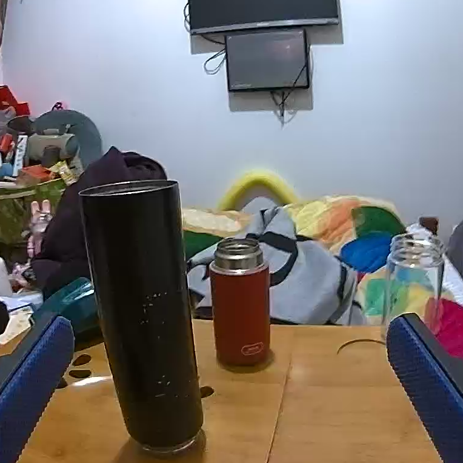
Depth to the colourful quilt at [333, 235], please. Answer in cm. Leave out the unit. 100.6
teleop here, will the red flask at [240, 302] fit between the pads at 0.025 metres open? no
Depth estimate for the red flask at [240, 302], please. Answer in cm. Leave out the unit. 36.3
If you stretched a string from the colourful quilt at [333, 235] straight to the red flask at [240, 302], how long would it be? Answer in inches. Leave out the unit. 27.6
